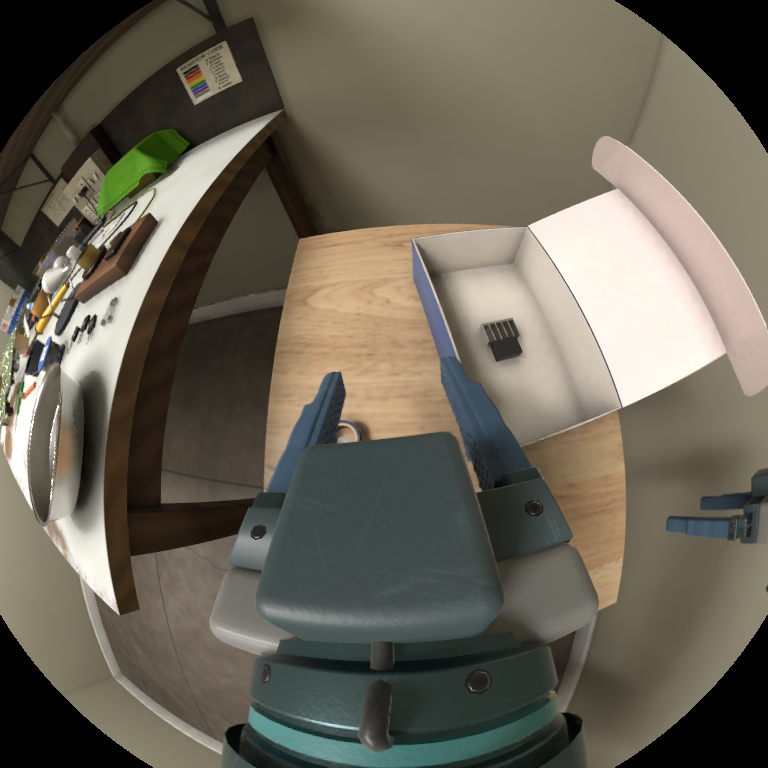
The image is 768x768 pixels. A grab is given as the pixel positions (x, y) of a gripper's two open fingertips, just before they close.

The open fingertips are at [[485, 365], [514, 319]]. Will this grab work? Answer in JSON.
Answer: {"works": true}

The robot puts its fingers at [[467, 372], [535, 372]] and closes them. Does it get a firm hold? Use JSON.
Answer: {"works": false, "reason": "misses"}

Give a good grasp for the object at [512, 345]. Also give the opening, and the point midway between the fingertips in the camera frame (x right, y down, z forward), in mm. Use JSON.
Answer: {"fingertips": [[475, 348], [524, 337]], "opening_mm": 63, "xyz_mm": [130, -46, 277]}

